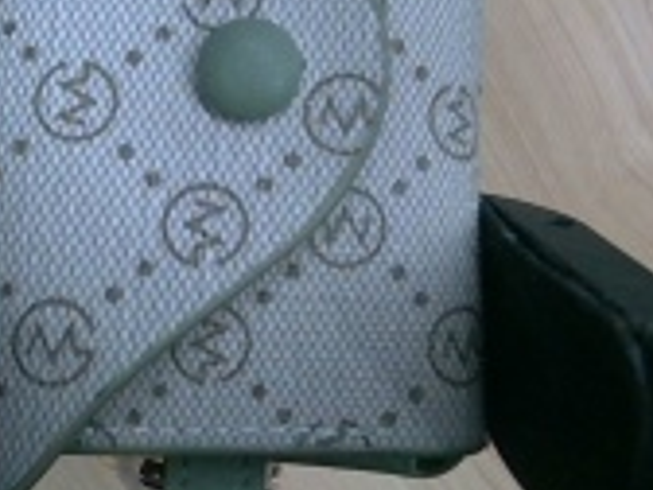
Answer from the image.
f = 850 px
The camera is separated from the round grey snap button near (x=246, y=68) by 7.5cm.
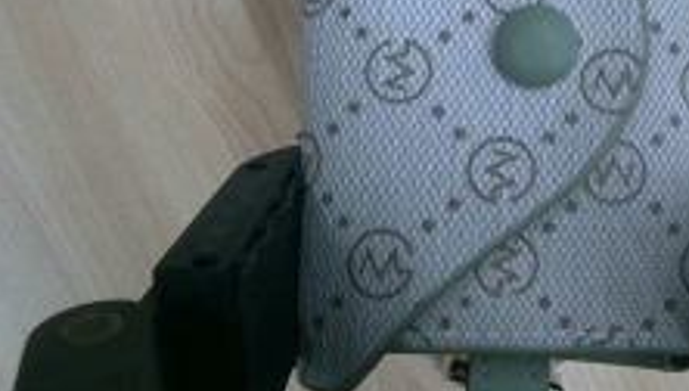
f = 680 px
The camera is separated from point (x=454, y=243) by 7.6cm.
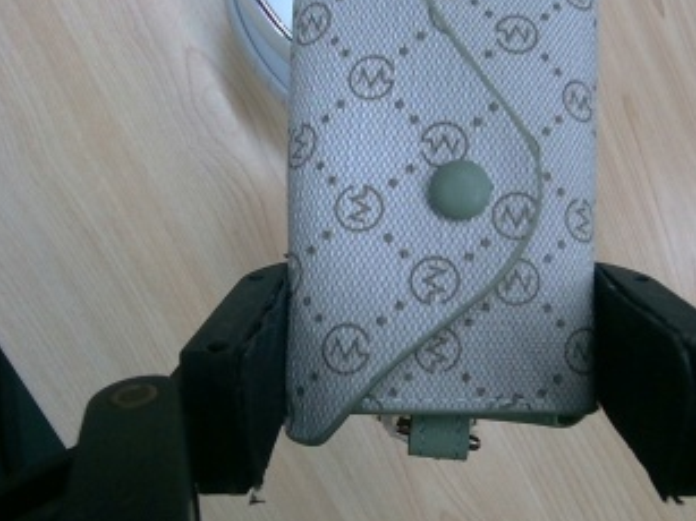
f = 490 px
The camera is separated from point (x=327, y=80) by 8.1cm.
